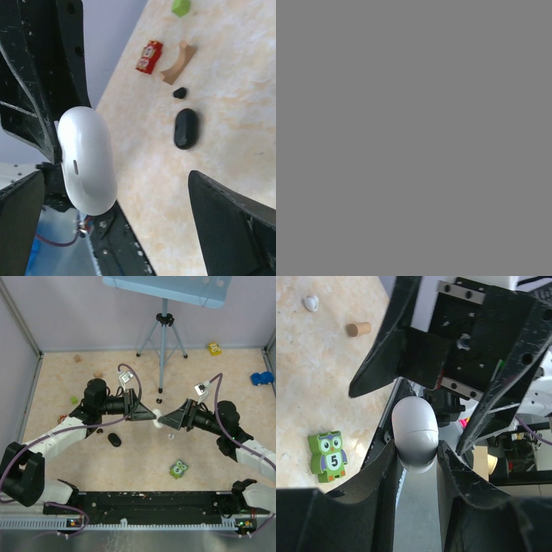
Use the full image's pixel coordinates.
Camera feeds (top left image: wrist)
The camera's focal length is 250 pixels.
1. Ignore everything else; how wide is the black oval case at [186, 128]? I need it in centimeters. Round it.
4 centimeters
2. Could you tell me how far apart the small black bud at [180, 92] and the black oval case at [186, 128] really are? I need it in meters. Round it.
0.08 meters
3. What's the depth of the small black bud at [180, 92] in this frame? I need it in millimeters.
433 millimeters
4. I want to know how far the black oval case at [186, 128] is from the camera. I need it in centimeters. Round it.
38 centimeters
